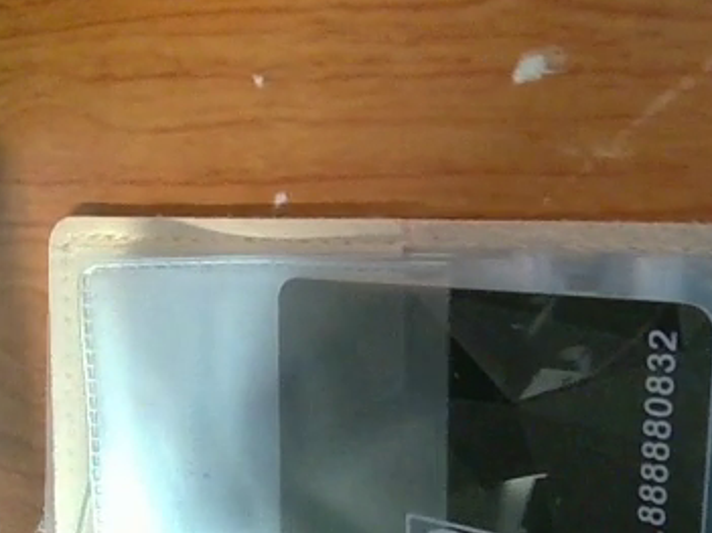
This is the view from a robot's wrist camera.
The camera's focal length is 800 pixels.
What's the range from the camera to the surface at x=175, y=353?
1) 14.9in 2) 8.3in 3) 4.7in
3)
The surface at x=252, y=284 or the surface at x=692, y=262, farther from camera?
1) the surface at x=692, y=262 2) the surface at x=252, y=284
2)
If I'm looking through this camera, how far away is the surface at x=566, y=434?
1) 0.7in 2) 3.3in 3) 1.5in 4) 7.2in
2)
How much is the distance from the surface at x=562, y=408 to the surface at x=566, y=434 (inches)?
0.1in.
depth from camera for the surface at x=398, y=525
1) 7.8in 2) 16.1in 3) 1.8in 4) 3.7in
4)
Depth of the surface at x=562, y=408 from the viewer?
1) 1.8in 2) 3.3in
2)
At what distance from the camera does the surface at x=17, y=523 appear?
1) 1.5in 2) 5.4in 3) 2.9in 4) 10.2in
2)
